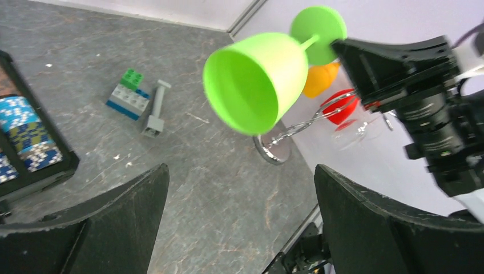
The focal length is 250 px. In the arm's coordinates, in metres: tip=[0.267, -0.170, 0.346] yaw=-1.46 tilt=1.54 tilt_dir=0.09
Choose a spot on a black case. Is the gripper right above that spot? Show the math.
Black case: pixel (32, 182)
Spot straight below the gripper: (99, 259)
Offset right in the picture ≈ -0.113 m
Offset up in the picture ≈ 0.067 m
Picture right, in the arm's axes = (cos(yaw), sin(yaw)) = (cos(-1.46), sin(-1.46)) = (0.111, -0.994)
Picture up, in the arm's axes = (-sin(yaw), cos(yaw)) = (0.994, 0.111)
Move = offset right × picture right + offset up × picture up = -0.113 × (0.111, -0.994) + 0.067 × (0.994, 0.111) = (0.054, 0.120) m
Goal = tip + move = (0.267, -0.170) + (0.054, 0.120) = (0.321, -0.050) m
Length of the move = √(0.054² + 0.120²) = 0.132 m
Lined up (within 0.02 m)? 0.132 ≥ 0.02, so no
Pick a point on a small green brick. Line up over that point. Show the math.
Small green brick: pixel (132, 78)
Spot straight below the gripper: (99, 259)
Offset right in the picture ≈ -0.057 m (measured parallel to the ground, though from here the point appears right of the landing spot)
Offset up in the picture ≈ 0.304 m
Picture right, in the arm's axes = (cos(yaw), sin(yaw)) = (cos(-1.46), sin(-1.46)) = (0.111, -0.994)
Picture up, in the arm's axes = (-sin(yaw), cos(yaw)) = (0.994, 0.111)
Move = offset right × picture right + offset up × picture up = -0.057 × (0.111, -0.994) + 0.304 × (0.994, 0.111) = (0.296, 0.090) m
Goal = tip + move = (0.267, -0.170) + (0.296, 0.090) = (0.563, -0.080) m
Length of the move = √(0.296² + 0.090²) = 0.309 m
Lined up already (within 0.02 m)? 0.309 ≥ 0.02, so no
